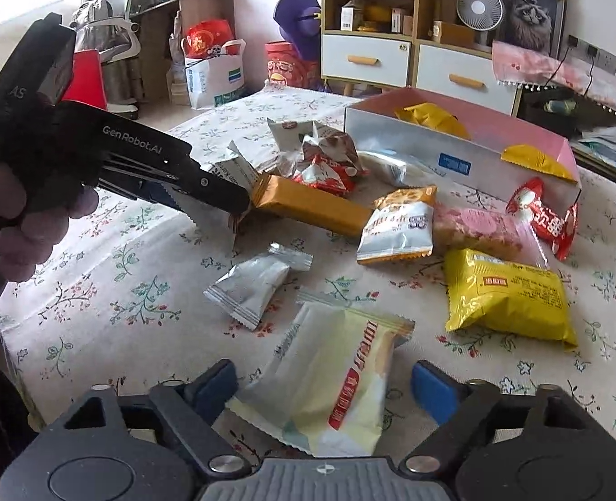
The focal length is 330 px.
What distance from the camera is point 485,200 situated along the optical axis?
279 millimetres

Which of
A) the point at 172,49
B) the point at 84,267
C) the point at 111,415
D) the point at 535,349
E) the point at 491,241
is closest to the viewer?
the point at 111,415

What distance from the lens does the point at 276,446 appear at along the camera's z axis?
118 mm

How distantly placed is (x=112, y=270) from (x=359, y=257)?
18.1 cm

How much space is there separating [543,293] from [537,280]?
0.038ft

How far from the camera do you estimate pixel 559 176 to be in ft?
0.748

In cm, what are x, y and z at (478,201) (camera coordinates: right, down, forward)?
(15.5, -4.9, 27.8)

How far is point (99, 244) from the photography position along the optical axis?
25.1cm

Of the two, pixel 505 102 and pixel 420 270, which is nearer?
pixel 420 270

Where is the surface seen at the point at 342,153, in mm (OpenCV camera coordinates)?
(29, -86, 286)

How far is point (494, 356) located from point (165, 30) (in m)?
2.307

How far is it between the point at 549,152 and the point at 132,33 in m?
2.132

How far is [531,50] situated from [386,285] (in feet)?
4.033

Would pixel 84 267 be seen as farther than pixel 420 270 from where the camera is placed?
Yes

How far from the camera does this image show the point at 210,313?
18.9 cm

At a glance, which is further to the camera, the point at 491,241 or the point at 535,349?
the point at 491,241

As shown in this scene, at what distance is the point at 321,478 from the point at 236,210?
0.538ft

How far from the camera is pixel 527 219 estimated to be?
0.238 m

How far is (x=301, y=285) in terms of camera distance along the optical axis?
0.201 m

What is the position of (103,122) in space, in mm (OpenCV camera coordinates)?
(-101, -66, 135)

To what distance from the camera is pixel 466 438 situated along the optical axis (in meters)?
0.058

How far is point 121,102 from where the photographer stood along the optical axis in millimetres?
1898

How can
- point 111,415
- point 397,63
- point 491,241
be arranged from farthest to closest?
point 397,63 > point 491,241 > point 111,415
